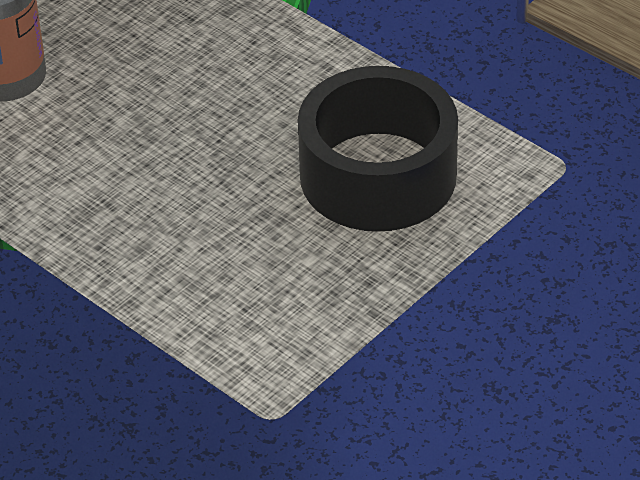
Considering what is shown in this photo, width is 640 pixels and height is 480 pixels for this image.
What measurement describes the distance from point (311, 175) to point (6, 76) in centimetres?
22.1

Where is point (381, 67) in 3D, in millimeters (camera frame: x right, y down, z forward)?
(38, -108, 1464)

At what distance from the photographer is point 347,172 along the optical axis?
1.40 metres

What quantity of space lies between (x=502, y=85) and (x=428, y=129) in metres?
1.47

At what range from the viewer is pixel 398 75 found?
1459 mm

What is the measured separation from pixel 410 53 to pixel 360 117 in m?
1.50

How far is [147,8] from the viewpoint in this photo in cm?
158.3

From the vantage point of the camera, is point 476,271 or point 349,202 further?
point 476,271

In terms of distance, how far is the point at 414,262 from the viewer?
141.3 cm

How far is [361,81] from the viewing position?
1458mm

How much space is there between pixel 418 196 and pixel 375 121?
85 millimetres

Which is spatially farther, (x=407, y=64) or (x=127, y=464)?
(x=407, y=64)

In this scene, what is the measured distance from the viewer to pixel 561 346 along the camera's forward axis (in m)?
2.62

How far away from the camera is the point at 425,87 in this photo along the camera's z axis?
1.45 metres

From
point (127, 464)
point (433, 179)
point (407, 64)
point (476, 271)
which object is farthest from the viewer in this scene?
point (407, 64)

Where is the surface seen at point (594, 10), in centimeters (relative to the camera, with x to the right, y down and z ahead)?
(35.0, -29.2, 298.8)

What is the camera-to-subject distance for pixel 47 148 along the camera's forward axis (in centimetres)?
149.0

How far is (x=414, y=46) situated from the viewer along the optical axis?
9.754 ft

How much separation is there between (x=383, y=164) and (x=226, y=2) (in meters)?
0.24

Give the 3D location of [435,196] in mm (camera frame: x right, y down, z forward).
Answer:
(70, -27, 1430)

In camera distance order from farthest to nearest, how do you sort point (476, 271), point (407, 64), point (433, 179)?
point (407, 64) → point (476, 271) → point (433, 179)

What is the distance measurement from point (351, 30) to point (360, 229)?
5.204 ft
